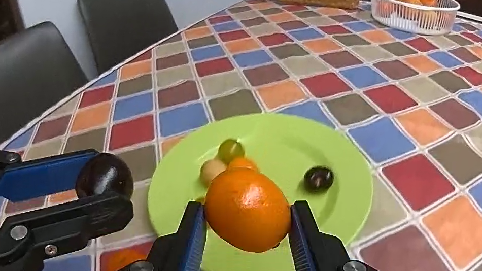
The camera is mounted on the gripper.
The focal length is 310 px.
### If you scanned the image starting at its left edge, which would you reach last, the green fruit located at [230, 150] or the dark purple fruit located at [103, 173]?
the green fruit

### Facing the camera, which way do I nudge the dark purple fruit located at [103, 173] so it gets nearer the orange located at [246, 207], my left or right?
left

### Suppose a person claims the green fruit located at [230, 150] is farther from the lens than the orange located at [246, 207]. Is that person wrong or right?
right

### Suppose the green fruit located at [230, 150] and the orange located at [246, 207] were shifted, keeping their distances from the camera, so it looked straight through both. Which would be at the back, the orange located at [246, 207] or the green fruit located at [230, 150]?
the green fruit

